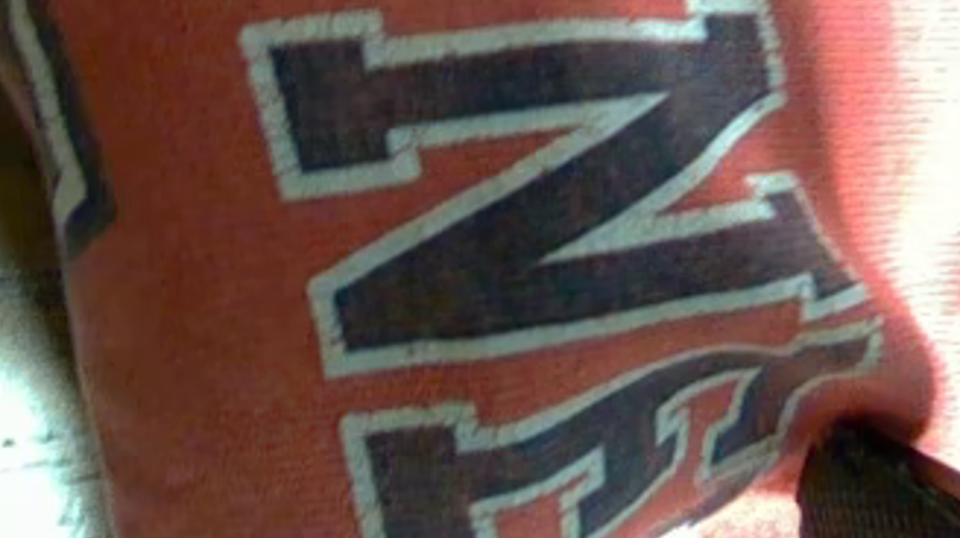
[request] How far across, left or right, is the cloth at [619, 86] from the jaws? No need to be exact. Tell me briefly.
[reply] Something like 23 mm right.
[request] camera image wise should i go up or down to be aiming at the cloth at [619, 86]
Tell me briefly.
[reply] Up from the camera's view.
